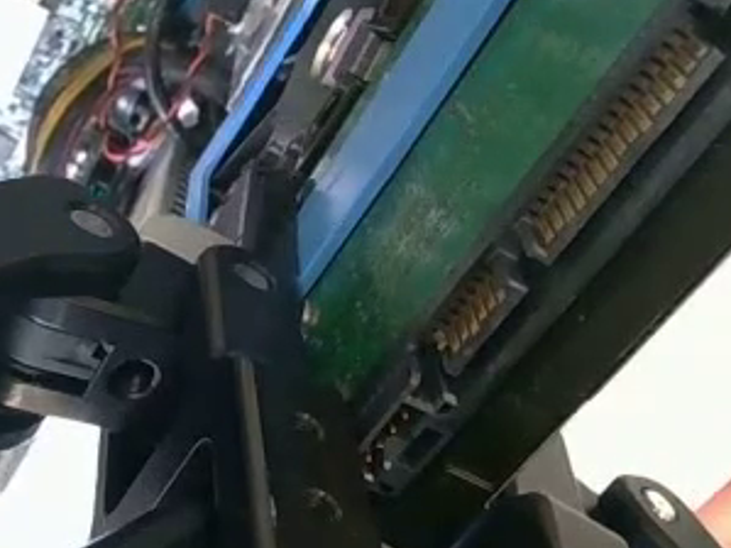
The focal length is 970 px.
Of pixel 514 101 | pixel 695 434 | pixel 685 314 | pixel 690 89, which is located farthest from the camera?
pixel 695 434

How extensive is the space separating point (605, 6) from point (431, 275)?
0.112ft

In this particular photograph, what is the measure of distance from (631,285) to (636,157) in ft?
0.042

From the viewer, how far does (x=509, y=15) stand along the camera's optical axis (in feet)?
0.391

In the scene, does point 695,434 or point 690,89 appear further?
point 695,434

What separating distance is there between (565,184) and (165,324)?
0.149ft

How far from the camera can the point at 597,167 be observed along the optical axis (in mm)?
97

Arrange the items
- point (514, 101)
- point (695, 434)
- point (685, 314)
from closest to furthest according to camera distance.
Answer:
1. point (514, 101)
2. point (685, 314)
3. point (695, 434)

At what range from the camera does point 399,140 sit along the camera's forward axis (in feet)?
0.421

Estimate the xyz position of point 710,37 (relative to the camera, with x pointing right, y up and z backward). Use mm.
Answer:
(31, 21, -90)

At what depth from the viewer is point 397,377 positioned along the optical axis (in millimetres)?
110

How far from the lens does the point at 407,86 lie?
0.133 meters

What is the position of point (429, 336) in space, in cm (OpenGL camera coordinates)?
(0.7, -0.7, -10.9)

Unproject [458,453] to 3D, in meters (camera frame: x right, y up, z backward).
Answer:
(0.010, -0.020, -0.110)

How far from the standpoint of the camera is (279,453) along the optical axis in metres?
0.086

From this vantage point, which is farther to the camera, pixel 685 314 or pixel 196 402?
pixel 685 314

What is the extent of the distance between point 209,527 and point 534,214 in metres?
0.046

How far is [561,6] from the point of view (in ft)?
0.360

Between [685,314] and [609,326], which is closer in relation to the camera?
[609,326]

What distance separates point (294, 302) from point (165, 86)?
0.792 ft

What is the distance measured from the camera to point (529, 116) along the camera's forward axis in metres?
0.107

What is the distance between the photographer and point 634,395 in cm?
50.7

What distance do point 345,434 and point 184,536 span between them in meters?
0.020
